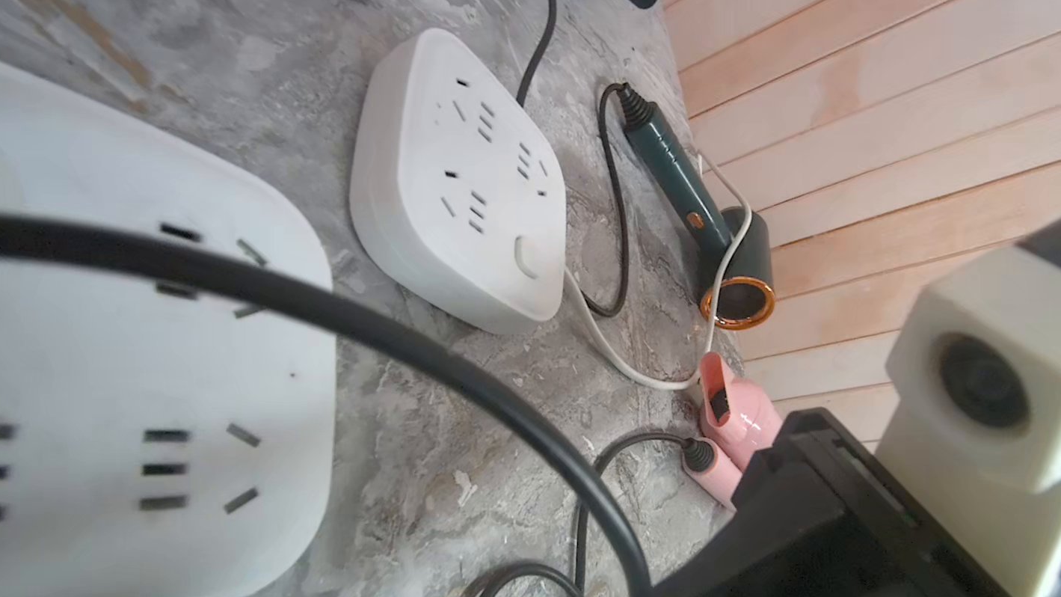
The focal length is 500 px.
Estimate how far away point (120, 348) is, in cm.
9.7
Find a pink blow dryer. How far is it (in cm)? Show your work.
Pixel: (740, 422)
Edge pixels: (690, 475), (750, 381)
Apparent size = √((750 − 690)² + (475 − 381)²) = 112 px
True size ≈ 9.7 cm
Distance = focal length × true size ÷ apparent size = 500 × 9.7 ÷ 112 = 43.3 cm
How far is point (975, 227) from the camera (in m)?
0.58
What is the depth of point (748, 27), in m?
0.61
